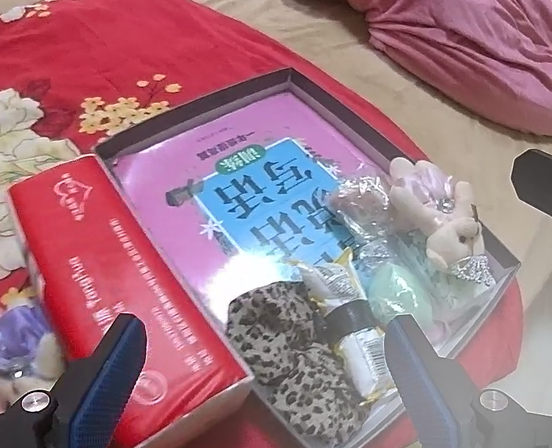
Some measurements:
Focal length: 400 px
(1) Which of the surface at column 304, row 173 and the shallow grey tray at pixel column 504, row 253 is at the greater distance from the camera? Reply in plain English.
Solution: For the surface at column 304, row 173 versus the shallow grey tray at pixel column 504, row 253, the deeper object is the surface at column 304, row 173.
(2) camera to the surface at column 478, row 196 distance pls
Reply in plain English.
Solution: From the viewpoint of this photo, the surface at column 478, row 196 is 375 mm away.
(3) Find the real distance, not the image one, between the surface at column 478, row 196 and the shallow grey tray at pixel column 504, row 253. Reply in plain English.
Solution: The Euclidean distance from the surface at column 478, row 196 to the shallow grey tray at pixel column 504, row 253 measures 98 mm.
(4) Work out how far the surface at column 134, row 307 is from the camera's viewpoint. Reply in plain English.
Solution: The camera is separated from the surface at column 134, row 307 by 185 mm.
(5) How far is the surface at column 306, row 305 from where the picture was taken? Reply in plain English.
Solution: The camera is separated from the surface at column 306, row 305 by 259 mm.
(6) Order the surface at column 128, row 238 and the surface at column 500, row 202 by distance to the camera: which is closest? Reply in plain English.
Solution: Of the surface at column 128, row 238 and the surface at column 500, row 202, the one in front from the camera's view is the surface at column 128, row 238.
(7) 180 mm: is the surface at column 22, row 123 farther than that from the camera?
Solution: yes
